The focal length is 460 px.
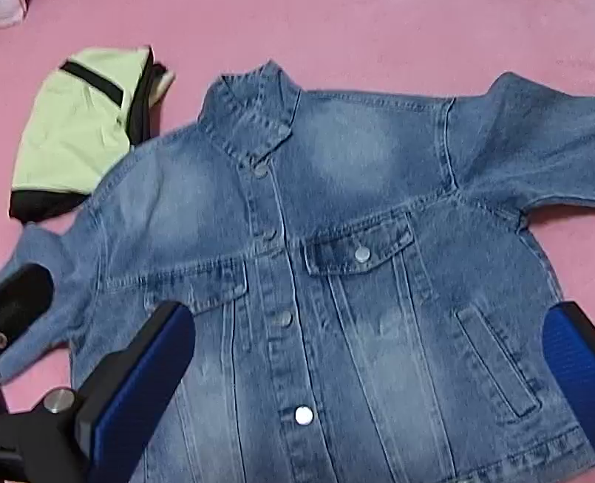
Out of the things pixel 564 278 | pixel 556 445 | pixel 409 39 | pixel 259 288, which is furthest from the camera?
pixel 409 39

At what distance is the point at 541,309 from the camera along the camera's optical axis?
399mm

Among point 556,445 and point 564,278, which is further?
point 564,278

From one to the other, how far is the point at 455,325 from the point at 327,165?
259 millimetres

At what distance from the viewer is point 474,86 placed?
0.568m

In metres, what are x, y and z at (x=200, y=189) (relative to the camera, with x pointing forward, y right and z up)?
(0.596, -0.131, 0.067)

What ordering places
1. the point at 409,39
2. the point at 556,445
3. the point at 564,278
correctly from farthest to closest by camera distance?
the point at 409,39, the point at 564,278, the point at 556,445

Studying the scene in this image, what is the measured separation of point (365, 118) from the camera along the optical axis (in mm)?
586

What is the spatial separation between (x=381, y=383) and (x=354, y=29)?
0.558 metres

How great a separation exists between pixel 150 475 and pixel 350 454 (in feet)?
0.710

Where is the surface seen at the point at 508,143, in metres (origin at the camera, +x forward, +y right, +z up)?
(0.485, 0.250, 0.113)

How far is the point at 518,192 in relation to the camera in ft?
1.423

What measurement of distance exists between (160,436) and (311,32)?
2.122 feet

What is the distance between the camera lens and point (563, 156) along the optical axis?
18.50 inches

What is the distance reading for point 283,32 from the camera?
2.379 ft

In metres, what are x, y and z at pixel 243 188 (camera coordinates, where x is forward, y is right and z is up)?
(0.580, -0.070, 0.067)

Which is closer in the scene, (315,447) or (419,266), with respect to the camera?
(315,447)

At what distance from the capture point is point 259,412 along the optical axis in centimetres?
43.0

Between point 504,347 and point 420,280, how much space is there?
113 millimetres

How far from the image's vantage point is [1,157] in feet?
2.554

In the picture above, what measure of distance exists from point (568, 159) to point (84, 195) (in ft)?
2.201

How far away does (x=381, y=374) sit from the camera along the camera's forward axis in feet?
1.375
